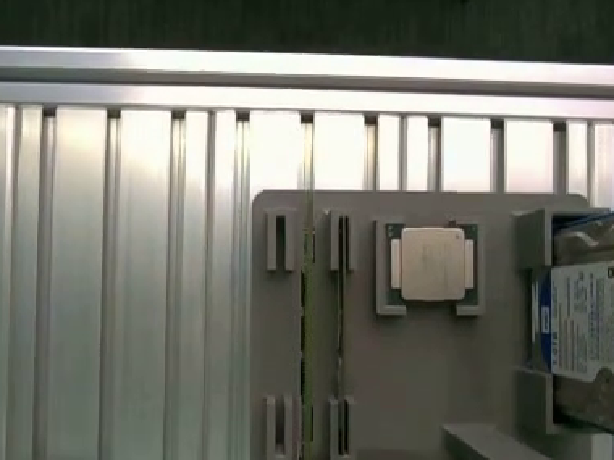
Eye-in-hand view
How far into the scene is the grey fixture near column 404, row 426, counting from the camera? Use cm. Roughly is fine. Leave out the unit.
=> 38
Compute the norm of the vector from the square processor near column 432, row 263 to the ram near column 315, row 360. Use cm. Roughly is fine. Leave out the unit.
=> 9
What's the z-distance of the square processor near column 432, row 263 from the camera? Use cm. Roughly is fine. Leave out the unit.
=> 38
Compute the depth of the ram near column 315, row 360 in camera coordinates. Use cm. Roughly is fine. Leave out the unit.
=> 38
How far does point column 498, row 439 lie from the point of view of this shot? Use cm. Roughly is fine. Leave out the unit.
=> 35
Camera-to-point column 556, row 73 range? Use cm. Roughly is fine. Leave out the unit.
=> 42
